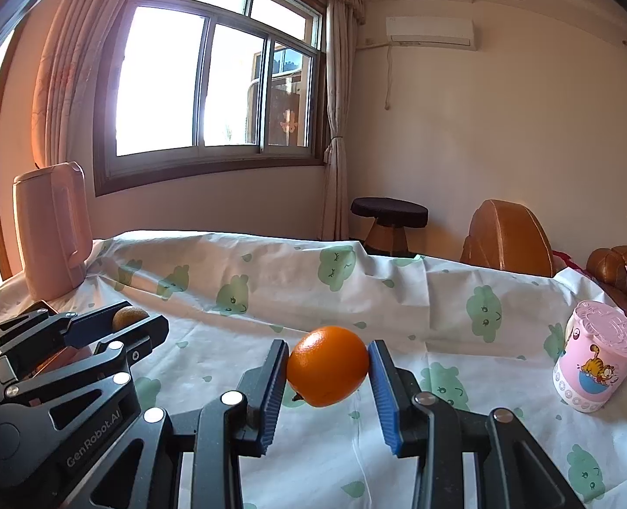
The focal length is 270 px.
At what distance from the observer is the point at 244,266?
31.7cm

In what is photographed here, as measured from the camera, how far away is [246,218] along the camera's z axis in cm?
165.9

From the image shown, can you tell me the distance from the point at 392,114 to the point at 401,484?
2.524m

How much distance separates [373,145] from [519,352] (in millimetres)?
2351

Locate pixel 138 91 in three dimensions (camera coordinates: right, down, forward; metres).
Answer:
(-0.860, -0.822, 0.923)

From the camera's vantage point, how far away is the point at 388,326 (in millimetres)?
253

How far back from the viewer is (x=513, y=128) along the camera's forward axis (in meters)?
1.583

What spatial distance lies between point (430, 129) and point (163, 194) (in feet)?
6.814

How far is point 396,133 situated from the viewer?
213.4cm

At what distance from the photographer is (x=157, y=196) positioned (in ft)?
3.665

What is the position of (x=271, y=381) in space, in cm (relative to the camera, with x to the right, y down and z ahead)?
(-1.5, 4.4, 8.6)

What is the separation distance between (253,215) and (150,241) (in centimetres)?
137.5

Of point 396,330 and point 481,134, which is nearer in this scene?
point 396,330

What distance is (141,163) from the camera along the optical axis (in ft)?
3.424

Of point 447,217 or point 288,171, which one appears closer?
point 288,171

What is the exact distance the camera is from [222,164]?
4.621ft

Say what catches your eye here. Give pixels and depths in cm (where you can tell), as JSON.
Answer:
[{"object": "pink cartoon cup", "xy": [595, 364]}, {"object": "kiwi", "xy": [129, 316], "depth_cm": 13.1}]

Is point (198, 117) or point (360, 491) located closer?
point (360, 491)
